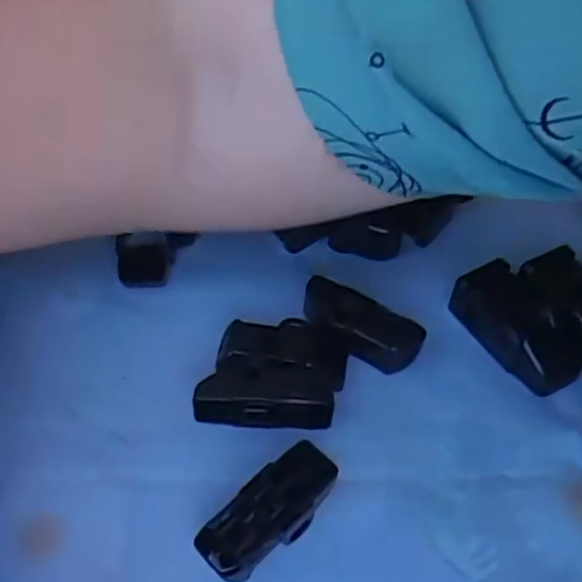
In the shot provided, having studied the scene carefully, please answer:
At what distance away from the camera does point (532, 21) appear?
150 millimetres

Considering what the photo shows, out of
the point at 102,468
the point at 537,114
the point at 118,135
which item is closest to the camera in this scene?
the point at 537,114

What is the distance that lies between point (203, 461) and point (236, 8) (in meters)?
0.140

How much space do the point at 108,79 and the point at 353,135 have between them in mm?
70

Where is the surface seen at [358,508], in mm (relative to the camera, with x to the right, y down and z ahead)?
(22, 71, 209)

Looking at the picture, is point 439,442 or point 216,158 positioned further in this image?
point 439,442

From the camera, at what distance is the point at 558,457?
0.726 ft

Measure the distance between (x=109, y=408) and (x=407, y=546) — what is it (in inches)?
4.39

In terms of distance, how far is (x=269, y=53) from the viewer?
0.186m

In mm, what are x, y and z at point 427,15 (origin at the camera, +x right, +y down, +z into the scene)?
(28, -58, 150)

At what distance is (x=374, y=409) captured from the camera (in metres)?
0.236

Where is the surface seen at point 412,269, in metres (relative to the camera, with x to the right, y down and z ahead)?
(0.049, -0.008, 0.278)

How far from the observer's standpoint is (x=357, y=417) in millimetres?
233

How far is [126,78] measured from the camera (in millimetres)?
186

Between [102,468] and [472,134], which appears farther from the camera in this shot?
[102,468]

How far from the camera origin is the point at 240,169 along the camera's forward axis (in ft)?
0.662

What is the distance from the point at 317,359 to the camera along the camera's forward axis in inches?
9.07

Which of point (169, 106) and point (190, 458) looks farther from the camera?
point (190, 458)

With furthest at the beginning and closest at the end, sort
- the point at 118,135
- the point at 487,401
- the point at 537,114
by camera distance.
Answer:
the point at 487,401
the point at 118,135
the point at 537,114

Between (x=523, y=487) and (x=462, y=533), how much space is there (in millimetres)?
27

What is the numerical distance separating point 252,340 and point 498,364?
90 mm

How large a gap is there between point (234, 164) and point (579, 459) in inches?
5.77

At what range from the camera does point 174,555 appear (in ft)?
0.638
